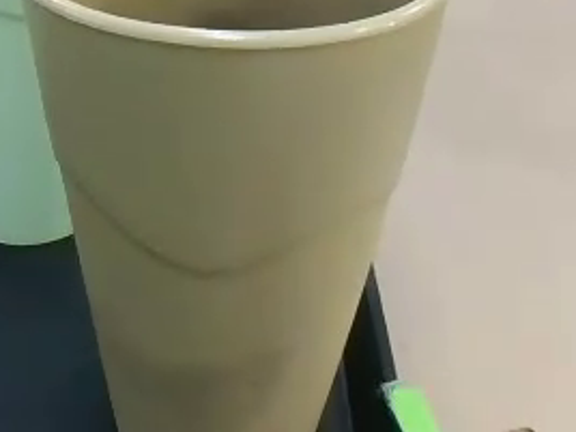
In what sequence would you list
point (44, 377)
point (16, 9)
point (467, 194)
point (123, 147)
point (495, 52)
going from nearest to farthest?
point (123, 147) < point (16, 9) < point (44, 377) < point (467, 194) < point (495, 52)

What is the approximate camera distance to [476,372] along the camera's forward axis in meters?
0.276

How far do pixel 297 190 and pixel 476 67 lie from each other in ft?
1.098

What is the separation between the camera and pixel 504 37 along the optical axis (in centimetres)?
47.8

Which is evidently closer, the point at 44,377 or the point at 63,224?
the point at 44,377

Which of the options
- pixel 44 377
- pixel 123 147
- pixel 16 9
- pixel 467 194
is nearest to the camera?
pixel 123 147

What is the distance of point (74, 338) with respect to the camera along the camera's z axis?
0.877 feet

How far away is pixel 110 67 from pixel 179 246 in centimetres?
3.9

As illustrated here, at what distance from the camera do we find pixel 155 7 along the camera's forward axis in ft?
0.603

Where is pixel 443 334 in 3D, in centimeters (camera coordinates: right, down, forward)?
(5.9, 4.4, 28.8)

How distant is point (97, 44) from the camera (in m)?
0.119

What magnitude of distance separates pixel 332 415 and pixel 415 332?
0.052m

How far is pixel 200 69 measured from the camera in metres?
0.116

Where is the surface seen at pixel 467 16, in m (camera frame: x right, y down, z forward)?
(0.121, -0.129, 0.495)

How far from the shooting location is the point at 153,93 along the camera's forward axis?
120mm

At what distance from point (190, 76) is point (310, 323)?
0.075 metres

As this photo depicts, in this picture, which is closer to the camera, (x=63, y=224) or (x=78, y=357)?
(x=78, y=357)

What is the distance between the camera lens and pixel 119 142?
0.131m

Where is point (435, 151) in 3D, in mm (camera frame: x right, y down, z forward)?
(73, -31, 377)

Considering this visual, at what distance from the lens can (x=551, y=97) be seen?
0.425 metres

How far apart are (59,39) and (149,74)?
1.9 centimetres

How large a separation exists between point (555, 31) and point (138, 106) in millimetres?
434

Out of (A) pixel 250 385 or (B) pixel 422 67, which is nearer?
(B) pixel 422 67
